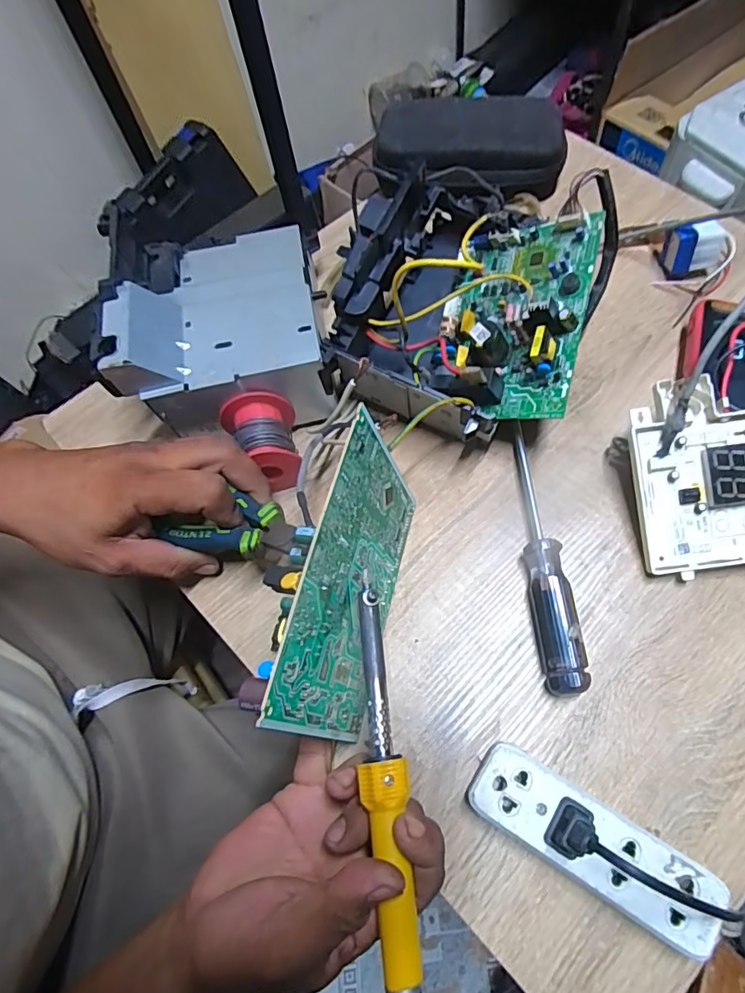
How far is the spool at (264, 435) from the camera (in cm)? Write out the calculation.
Edge pixels: (226, 399), (295, 485)
Actual size parallel to the image plane ≈ 8.1 cm
Apparent size = √((295 − 226)² + (485 − 399)²) = 110 px
Focal length ≈ 500 px
Depth = focal length × actual size ÷ apparent size = 500 × 8.1 ÷ 110 = 36.8 cm
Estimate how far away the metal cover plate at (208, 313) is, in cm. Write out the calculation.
Edge pixels: (100, 336), (312, 293)
Actual size parallel to the image plane ≈ 16.5 cm
Apparent size = √((312 − 100)² + (336 − 293)²) = 216 px
Depth = focal length × actual size ÷ apparent size = 500 × 16.5 ÷ 216 = 38.2 cm
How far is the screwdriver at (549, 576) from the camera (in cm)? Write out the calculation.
Edge pixels: (513, 424), (572, 696)
Actual size parallel to the image plane ≈ 19.8 cm
Apparent size = √((572 − 513)² + (696 − 424)²) = 278 px
Depth = focal length × actual size ÷ apparent size = 500 × 19.8 ÷ 278 = 35.6 cm
